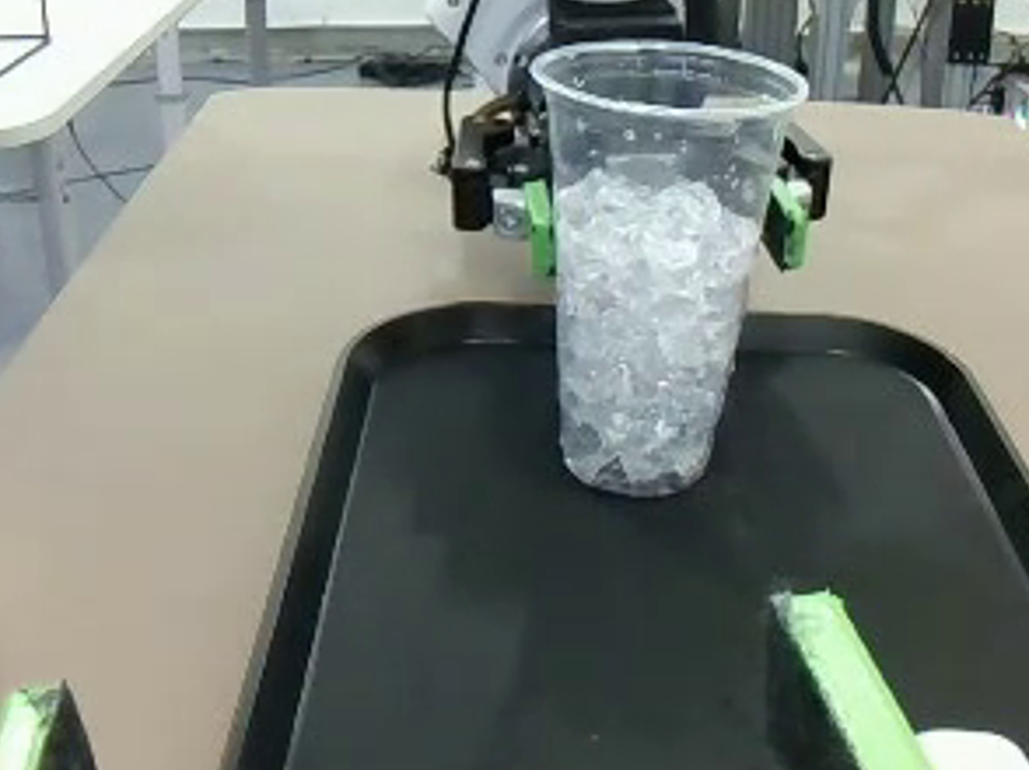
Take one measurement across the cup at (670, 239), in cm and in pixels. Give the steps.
Physical span: about 16.2 cm
Edge pixels: (670, 43), (670, 495)
Apparent span = 495 - 43 = 452 px
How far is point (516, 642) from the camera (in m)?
0.379
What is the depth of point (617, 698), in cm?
35.5
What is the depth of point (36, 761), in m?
0.119
